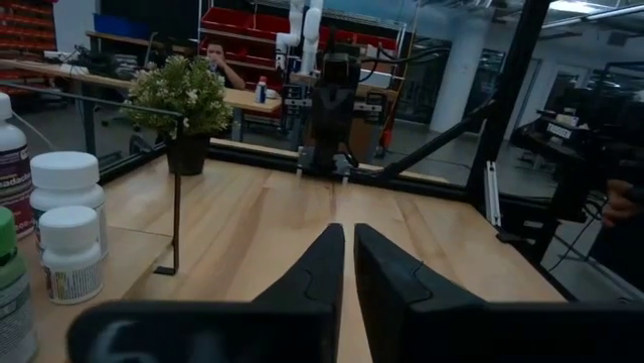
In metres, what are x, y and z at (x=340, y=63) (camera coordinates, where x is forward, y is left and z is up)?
(0.562, -0.029, 0.210)

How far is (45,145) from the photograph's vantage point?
9.686ft

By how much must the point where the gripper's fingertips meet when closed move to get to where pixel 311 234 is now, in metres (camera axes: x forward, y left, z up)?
(0.398, 0.029, -0.058)

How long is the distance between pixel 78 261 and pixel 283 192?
0.424m

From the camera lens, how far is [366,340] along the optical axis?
0.323 metres

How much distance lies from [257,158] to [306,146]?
126 millimetres

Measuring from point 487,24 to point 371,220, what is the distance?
565.4cm

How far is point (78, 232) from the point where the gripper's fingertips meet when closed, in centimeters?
22.4

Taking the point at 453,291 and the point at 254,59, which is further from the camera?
the point at 254,59

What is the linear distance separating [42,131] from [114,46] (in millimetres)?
1690

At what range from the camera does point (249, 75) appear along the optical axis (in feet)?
15.254

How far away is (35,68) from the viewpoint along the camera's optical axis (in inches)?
84.99

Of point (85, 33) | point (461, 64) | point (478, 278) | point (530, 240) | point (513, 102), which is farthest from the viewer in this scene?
point (461, 64)

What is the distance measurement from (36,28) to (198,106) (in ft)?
17.132

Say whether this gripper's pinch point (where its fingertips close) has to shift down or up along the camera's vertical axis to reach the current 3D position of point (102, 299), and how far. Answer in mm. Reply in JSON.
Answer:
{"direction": "down", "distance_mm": 72}

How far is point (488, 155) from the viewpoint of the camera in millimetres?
744

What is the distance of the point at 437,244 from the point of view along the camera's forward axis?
548 millimetres

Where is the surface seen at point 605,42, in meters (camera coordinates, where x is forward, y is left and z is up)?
(4.609, -4.020, 2.021)

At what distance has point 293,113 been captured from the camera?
60.8cm

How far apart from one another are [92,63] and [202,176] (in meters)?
2.309

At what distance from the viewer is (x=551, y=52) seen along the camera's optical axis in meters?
4.831

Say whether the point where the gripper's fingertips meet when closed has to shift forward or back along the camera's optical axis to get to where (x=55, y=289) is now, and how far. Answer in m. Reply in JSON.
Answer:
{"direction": "forward", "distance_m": 0.131}

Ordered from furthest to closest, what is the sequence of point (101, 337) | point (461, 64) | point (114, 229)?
point (461, 64)
point (114, 229)
point (101, 337)

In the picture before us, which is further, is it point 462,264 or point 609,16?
point 609,16

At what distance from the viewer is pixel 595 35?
182.78 inches

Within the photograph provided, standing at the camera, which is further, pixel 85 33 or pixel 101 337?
pixel 85 33

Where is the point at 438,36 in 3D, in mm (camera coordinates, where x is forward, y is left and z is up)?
(5062, -1788, 2306)
